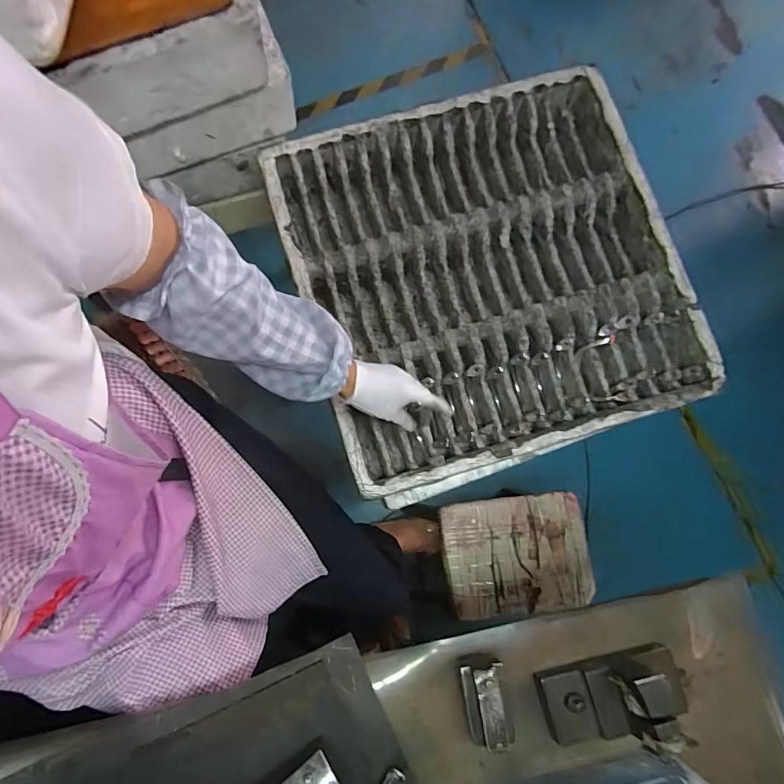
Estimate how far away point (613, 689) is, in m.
0.370
